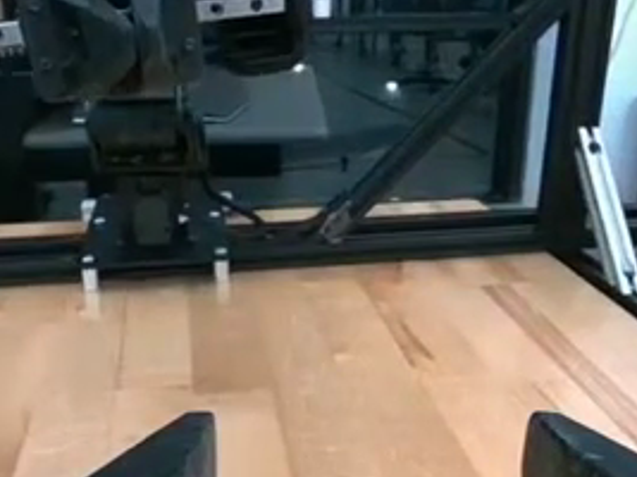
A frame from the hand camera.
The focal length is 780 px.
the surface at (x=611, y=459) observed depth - 86 mm
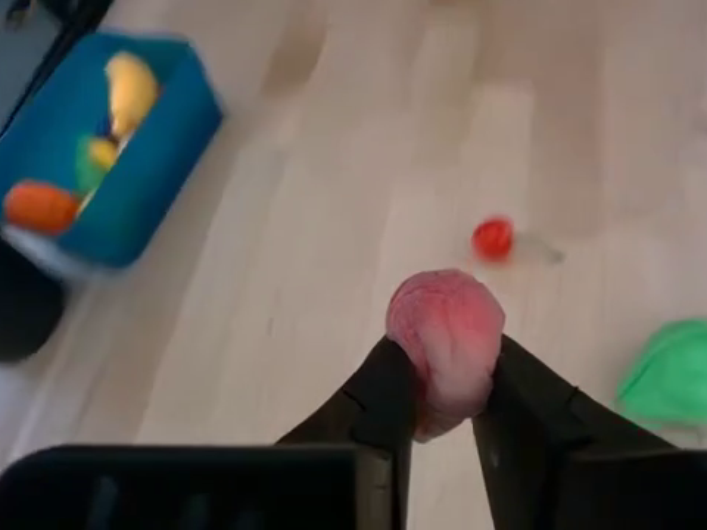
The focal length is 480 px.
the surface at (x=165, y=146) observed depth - 384 mm
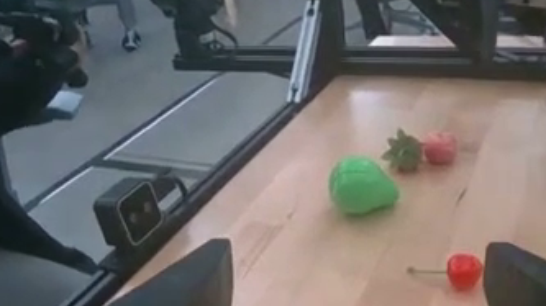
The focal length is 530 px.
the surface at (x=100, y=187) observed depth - 2455 mm
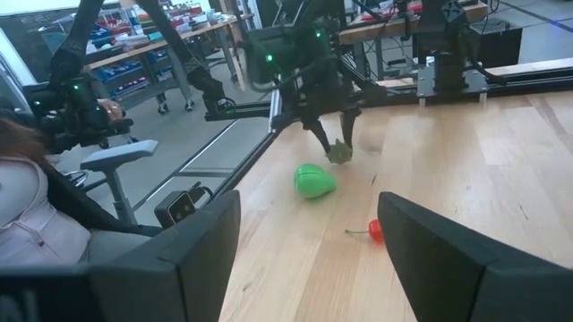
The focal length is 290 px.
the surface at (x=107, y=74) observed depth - 3537 mm
